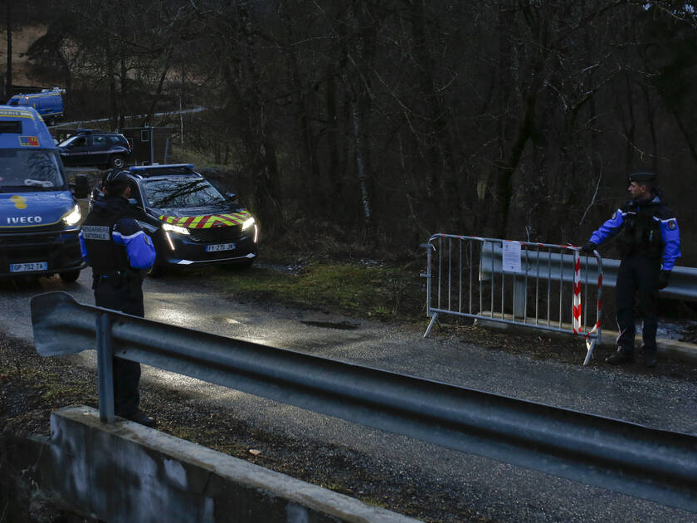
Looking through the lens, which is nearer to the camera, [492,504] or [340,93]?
[492,504]

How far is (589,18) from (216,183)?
7.51m

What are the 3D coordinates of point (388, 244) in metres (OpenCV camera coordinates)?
(0.82, -0.35, 17.98)

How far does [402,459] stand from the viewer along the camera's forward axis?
5.74m

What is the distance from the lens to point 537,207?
13102 millimetres

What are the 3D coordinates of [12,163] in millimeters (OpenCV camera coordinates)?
(-5353, -1567, 13616)

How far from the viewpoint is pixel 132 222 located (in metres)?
6.06

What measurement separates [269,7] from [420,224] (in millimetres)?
5813

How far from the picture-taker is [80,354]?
28.3 feet

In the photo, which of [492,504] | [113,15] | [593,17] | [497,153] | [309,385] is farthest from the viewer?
[113,15]

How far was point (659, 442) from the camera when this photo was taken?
123 inches

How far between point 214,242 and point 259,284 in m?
1.27

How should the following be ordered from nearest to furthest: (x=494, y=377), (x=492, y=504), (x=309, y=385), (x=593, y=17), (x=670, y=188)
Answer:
(x=309, y=385), (x=492, y=504), (x=494, y=377), (x=593, y=17), (x=670, y=188)

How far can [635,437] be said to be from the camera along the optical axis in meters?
3.16

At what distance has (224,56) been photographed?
61.8 feet

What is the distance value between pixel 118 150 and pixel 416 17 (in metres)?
25.7

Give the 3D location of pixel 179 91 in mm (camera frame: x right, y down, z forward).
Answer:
(-4529, -4555, 23227)

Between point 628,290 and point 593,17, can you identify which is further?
point 593,17

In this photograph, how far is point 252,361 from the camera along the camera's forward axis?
14.5 ft

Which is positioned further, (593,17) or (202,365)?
(593,17)

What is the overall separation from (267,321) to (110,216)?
5189mm

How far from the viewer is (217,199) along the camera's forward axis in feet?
51.3

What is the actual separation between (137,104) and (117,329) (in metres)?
37.5
